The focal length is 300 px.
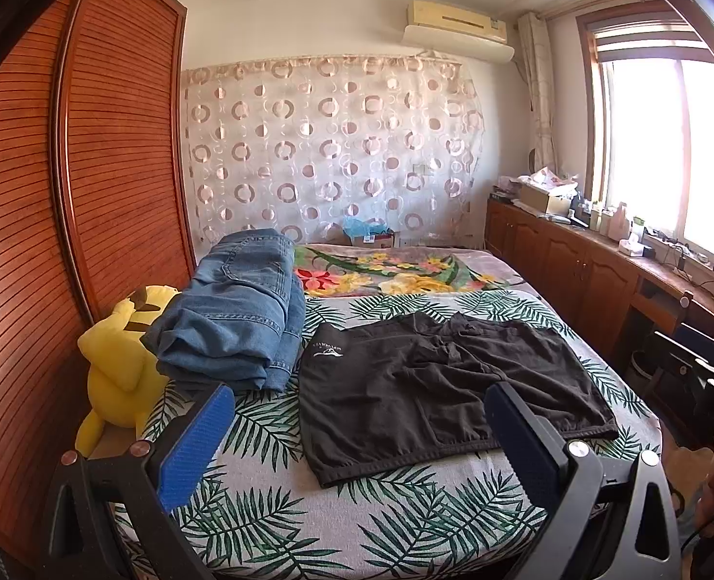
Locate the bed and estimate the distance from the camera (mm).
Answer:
(366, 525), 193 mm

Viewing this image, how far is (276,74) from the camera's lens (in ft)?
5.52

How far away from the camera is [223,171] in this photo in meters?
1.94

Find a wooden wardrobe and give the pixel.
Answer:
(51, 219)

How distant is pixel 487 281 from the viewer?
1270 mm

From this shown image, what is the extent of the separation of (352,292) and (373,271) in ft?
0.75

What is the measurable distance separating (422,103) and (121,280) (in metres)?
2.13

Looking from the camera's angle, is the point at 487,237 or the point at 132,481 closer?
the point at 132,481

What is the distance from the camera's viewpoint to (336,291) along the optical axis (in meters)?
1.19

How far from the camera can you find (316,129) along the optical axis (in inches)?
74.52

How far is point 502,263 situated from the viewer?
4.798ft

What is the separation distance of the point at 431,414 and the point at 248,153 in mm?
2140

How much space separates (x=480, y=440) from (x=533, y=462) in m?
0.24

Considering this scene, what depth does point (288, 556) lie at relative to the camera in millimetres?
162

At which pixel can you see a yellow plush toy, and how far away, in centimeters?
(119, 360), 44.4 centimeters

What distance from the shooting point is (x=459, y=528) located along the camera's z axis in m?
0.18

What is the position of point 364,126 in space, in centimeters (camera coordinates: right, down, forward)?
(5.4, -117.0, 192.2)

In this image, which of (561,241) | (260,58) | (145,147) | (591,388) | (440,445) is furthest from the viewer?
(260,58)

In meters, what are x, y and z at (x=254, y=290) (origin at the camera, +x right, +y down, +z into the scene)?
(-0.133, 0.000, 0.373)

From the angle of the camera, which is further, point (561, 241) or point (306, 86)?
point (306, 86)
